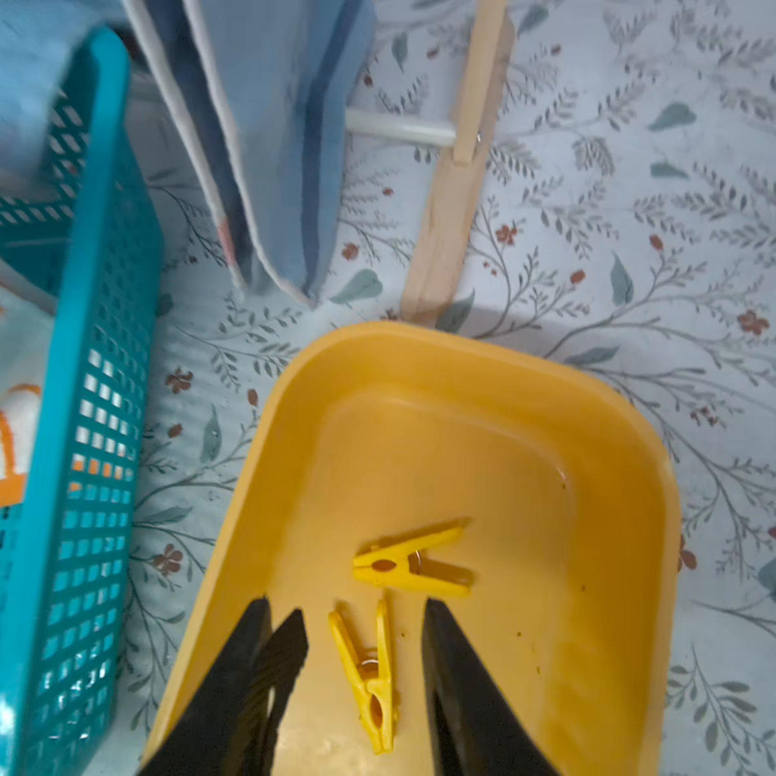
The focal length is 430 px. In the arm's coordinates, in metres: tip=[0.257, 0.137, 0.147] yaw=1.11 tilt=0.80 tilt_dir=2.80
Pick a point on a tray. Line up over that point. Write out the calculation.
Tray: pixel (604, 471)
Where the gripper would land: (381, 580)
Error right in the picture ≈ 0.104 m
Error up in the picture ≈ 0.046 m
Picture right, in the arm's axes = (cos(yaw), sin(yaw)) = (cos(1.11), sin(1.11)) = (0.445, 0.896)
Picture up, in the arm's axes = (-sin(yaw), cos(yaw)) = (-0.896, 0.445)
Move = error right × picture right + error up × picture up = 0.104 × (0.445, 0.896) + 0.046 × (-0.896, 0.445) = (0.005, 0.114) m
Goal = tip + move = (0.257, 0.137) + (0.005, 0.114) = (0.262, 0.251) m
Distance to move = √(0.005² + 0.114²) = 0.114 m
Lined up already (within 0.02 m)? 0.114 ≥ 0.02, so no
